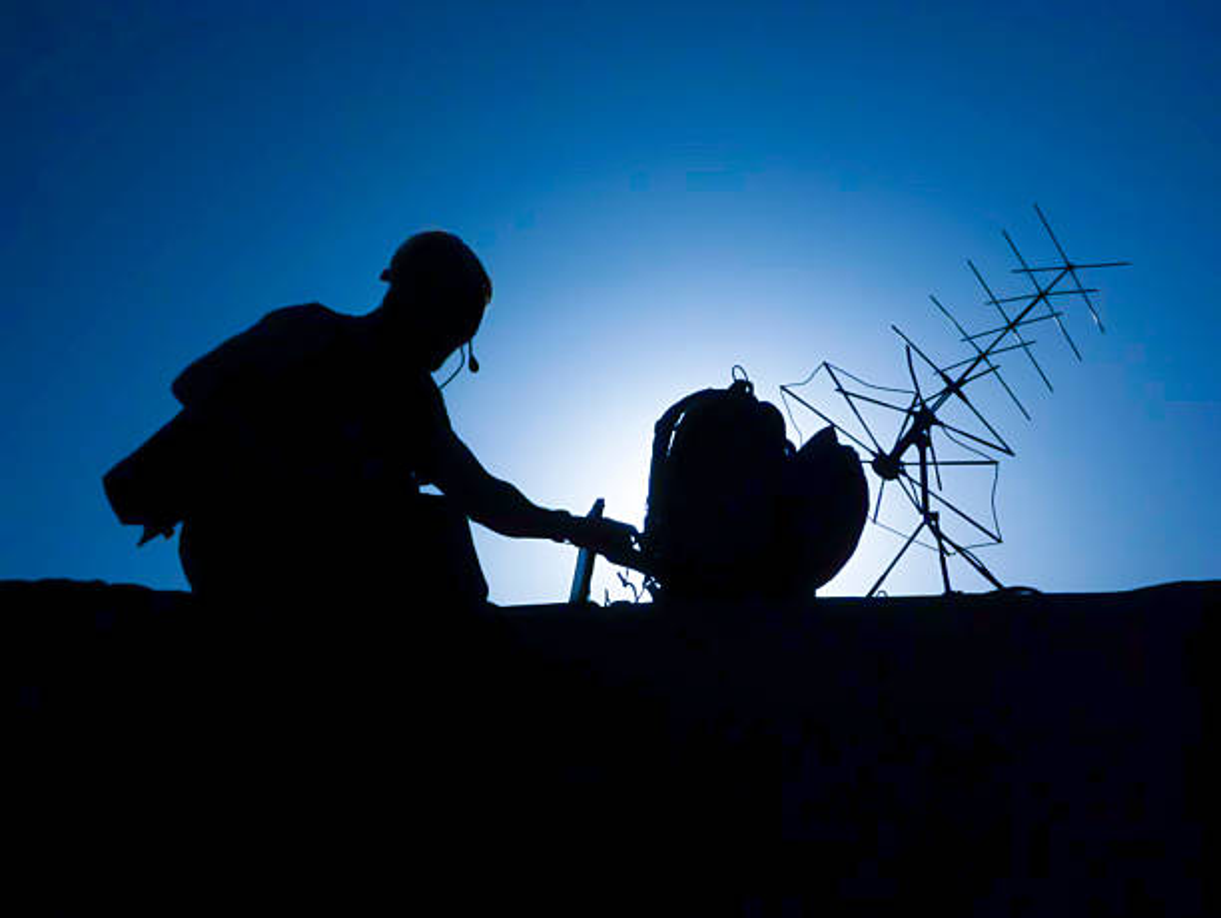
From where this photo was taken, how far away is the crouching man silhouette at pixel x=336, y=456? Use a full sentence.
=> The camera sees the crouching man silhouette at pixel x=336, y=456 at a depth of 1.31 m.
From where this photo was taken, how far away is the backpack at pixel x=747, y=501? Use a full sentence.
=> The camera sees the backpack at pixel x=747, y=501 at a depth of 1.61 m.
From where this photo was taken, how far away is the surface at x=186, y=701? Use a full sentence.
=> The camera sees the surface at x=186, y=701 at a depth of 1.08 m.
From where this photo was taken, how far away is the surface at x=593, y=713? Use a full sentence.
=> The camera sees the surface at x=593, y=713 at a depth of 1.21 m.
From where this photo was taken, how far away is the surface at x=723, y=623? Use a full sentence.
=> The camera sees the surface at x=723, y=623 at a depth of 1.30 m.
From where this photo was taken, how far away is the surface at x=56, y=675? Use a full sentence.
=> The camera sees the surface at x=56, y=675 at a depth of 1.10 m.
